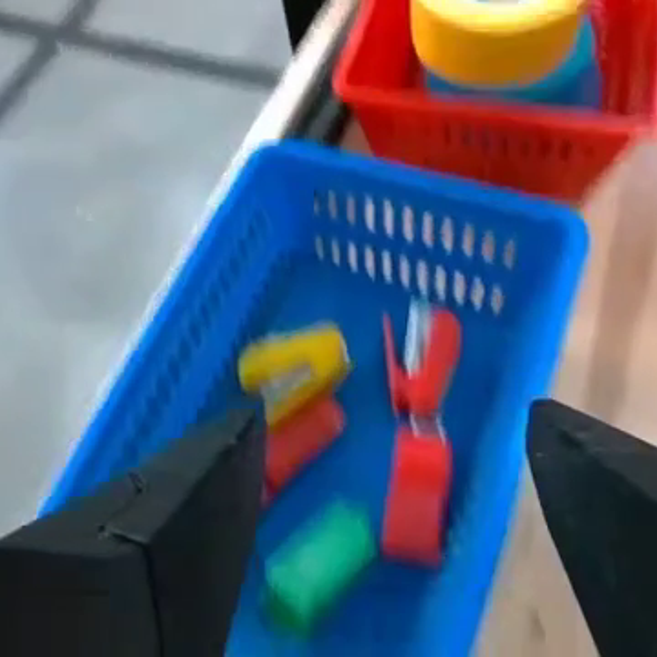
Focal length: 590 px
In Hebrew reading order, which of the green stapler located at column 320, row 561 or the red stapler located at column 420, row 438 would be read first?
the red stapler
If you walked around to the far side and faced the camera, would the yellow stapler located at column 294, row 365 be on your left or right relative to the red stapler located at column 420, row 438?
right
Suppose the image is cut in two down the middle and only the left piece is saved. Is the part of the red bin located at column 491, row 135 in the saved piece?
no
